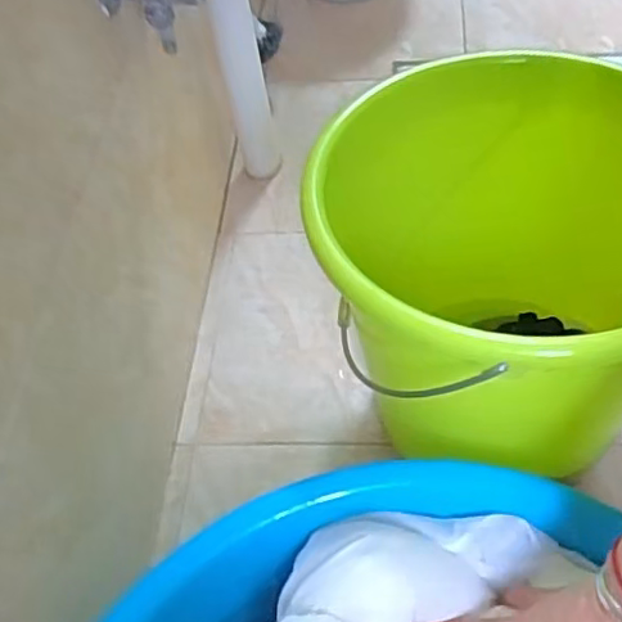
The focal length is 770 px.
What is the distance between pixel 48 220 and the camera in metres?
0.54

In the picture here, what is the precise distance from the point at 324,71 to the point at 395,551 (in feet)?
2.64

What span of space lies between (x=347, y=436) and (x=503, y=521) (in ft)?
0.82

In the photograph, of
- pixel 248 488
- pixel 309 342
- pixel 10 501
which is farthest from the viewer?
pixel 309 342

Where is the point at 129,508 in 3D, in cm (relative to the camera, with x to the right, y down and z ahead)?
(-15.8, 17.3, 68.2)

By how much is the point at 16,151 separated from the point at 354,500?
1.074 ft

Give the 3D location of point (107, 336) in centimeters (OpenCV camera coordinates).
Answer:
(-16.4, 2.1, 63.8)

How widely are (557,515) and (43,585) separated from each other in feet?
1.16

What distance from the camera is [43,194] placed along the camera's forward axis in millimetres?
533

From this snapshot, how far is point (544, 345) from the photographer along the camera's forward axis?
0.46m

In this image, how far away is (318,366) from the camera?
824mm

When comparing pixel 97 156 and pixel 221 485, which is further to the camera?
pixel 221 485

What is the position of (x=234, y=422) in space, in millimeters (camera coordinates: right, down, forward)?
(-77, 114, 793)

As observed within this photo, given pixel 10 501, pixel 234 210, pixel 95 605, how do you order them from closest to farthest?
pixel 10 501 < pixel 95 605 < pixel 234 210

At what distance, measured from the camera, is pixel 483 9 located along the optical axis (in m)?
1.18

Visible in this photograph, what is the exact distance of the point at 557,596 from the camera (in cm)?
46.3

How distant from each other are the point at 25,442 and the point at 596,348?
1.203ft

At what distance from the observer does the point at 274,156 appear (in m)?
1.02

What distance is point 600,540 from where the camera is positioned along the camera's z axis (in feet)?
1.69

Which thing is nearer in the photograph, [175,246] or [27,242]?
[27,242]

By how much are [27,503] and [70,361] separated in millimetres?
109

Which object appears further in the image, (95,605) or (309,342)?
(309,342)

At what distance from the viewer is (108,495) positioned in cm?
64.0
